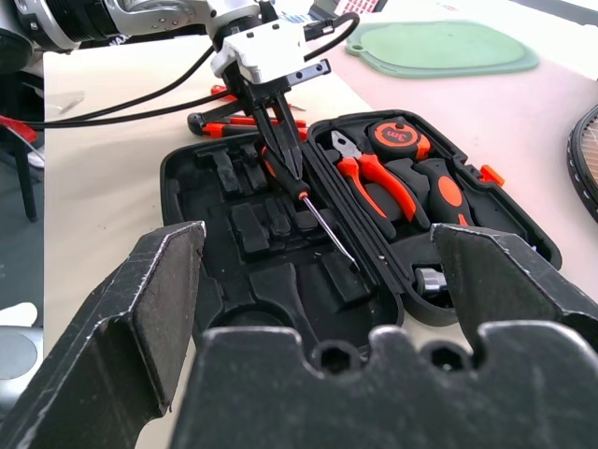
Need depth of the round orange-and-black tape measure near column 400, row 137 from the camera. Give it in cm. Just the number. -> 38.3
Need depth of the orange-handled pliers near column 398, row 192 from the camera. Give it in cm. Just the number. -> 32.9
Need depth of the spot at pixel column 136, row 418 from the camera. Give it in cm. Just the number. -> 6.5
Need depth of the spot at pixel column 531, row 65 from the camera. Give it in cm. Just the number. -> 58.7
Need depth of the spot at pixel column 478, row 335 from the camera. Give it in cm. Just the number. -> 5.3
